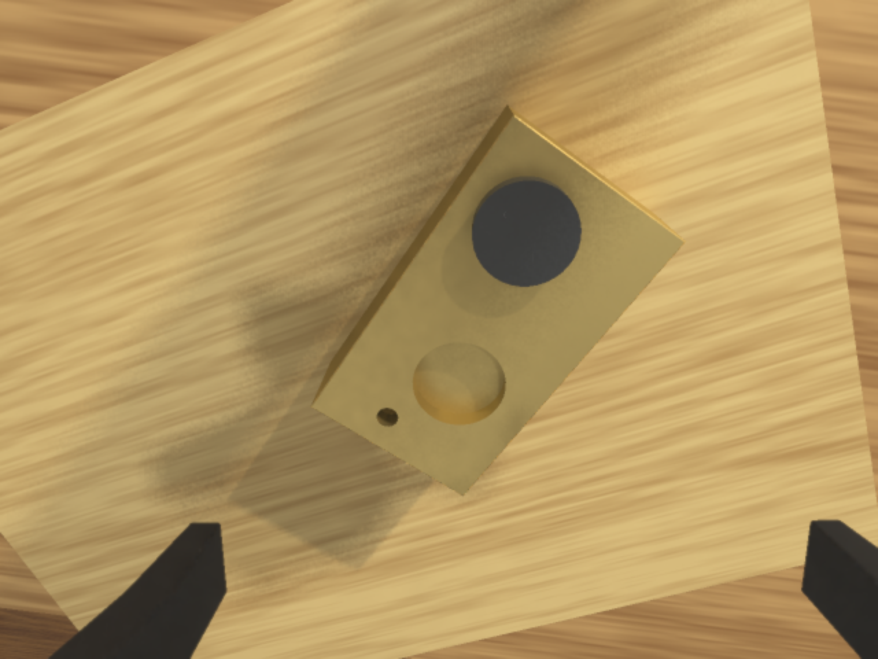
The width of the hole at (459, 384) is 4 cm.
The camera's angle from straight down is 24°.
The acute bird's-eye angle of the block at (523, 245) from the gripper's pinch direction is 55°.
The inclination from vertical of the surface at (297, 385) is 90°.
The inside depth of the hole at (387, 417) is 1 cm.
